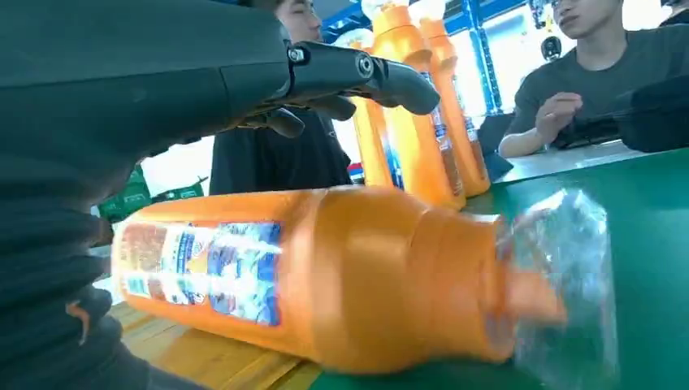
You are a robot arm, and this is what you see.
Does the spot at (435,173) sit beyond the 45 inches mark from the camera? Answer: No.
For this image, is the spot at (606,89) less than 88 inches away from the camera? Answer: Yes.
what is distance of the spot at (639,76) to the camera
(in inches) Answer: About 36.5 inches.
